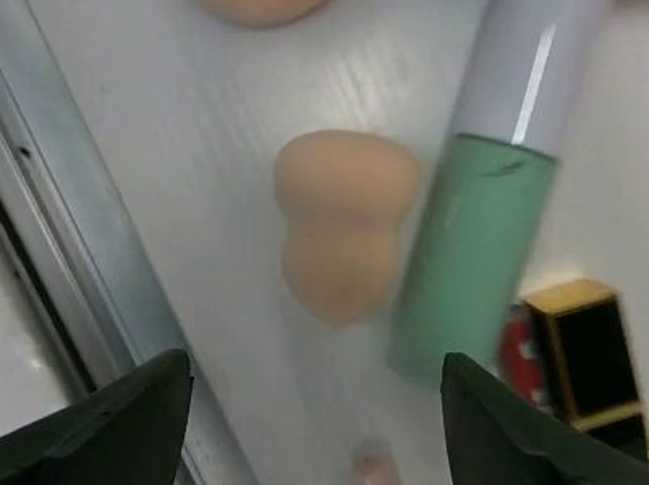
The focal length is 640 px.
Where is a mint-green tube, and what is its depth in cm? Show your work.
Pixel: (494, 210)
Edge pixels: (438, 161), (550, 196)
Size in pixels = sqrt((550 - 438)**2 + (196 - 161)**2) = 117 px
Real size ~ 3.3 cm
Depth = focal length * real size / size in pixels = 640 * 3.3 / 117 = 18.1 cm
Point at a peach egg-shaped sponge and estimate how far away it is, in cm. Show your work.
Pixel: (343, 233)
Edge pixels: (348, 131), (348, 324)
Size in pixels = 324 - 131 = 193 px
Real size ~ 5.5 cm
Depth = focal length * real size / size in pixels = 640 * 5.5 / 193 = 18.2 cm
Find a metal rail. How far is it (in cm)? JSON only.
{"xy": [50, 225], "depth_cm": 20.0}
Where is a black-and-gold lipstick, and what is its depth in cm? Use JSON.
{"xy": [591, 356], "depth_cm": 18.7}
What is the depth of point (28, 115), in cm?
19.1
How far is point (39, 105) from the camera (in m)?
0.19
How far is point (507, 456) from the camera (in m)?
0.09
